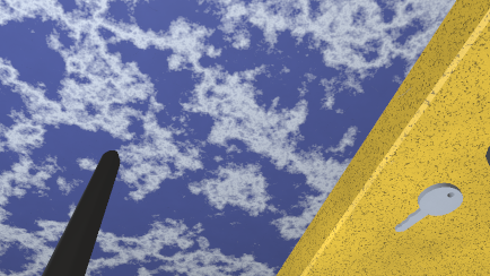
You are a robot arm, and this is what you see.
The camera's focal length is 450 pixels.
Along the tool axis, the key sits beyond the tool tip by 7.9 cm.
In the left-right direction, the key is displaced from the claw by 8.7 cm to the right.
